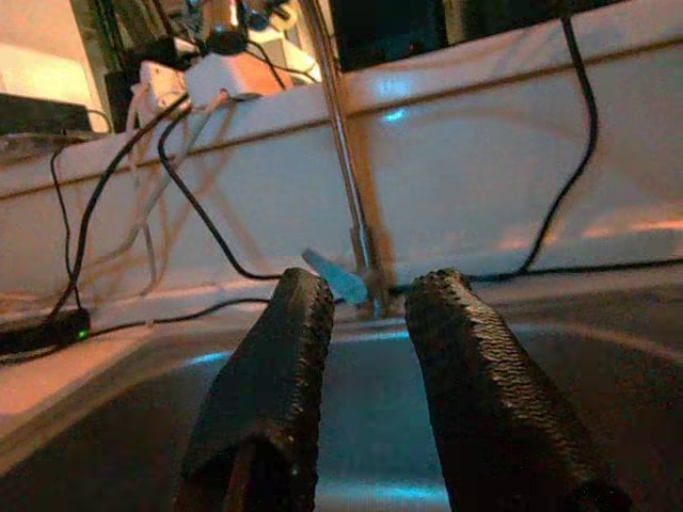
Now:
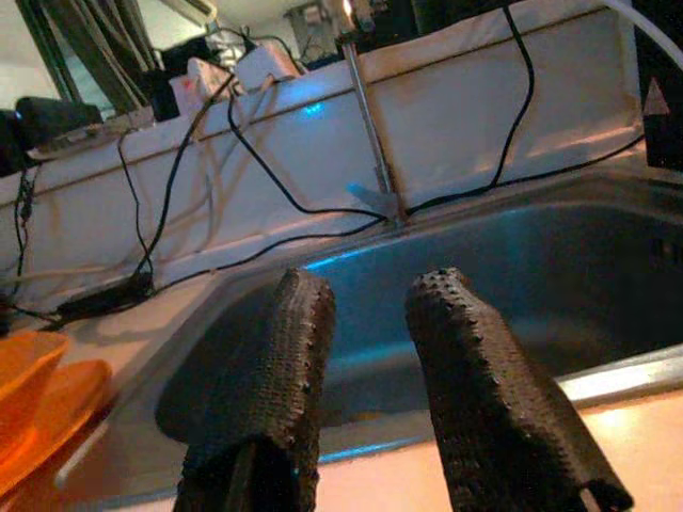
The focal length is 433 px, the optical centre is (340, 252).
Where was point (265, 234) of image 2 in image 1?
[219, 286]
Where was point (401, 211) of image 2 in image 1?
[382, 292]
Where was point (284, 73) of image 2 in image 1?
[243, 89]
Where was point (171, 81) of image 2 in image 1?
[132, 87]
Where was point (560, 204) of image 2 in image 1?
[614, 338]
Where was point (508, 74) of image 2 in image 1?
[562, 117]
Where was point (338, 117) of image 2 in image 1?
[314, 155]
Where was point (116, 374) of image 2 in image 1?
out of view
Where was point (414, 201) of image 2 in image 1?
[405, 277]
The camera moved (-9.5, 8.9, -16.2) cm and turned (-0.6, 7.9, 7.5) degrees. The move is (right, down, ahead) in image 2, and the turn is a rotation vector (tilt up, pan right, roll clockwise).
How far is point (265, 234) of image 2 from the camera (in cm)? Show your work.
Match in image 1: (219, 286)
Lens distortion: small
Without the rotation = (219, 286) rotated by (0.6, -7.9, -7.5) degrees = (158, 303)
Parallax in x = 158 - 265 = -107 px
Pixels from centre = 158 - 340 = -182 px
Depth = (focal length * move right - pixels from centre * move ahead) / parallax = (433 * (-9.5) - (-182) * (-16.2)) / (-107) = (-4113.5 - 2948.4) / (-107) = -7061.9 / (-107) = 66.0 cm
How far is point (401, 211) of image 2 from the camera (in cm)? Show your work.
Match in image 1: (382, 292)
Lens distortion: small
Without the rotation = (382, 292) rotated by (0.6, -7.9, -7.5) degrees = (327, 285)
Parallax in x = 327 - 401 = -74 px
Pixels from centre = 327 - 340 = -13 px
Depth = (focal length * move right - pixels from centre * move ahead) / parallax = (433 * (-9.5) - (-13) * (-16.2)) / (-74) = (-4113.5 - 210.6) / (-74) = -4324.1 / (-74) = 58.4 cm
